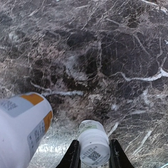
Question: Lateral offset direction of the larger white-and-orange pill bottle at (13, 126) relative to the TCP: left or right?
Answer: left

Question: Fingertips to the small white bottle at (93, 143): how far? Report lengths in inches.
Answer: around 0.6 inches

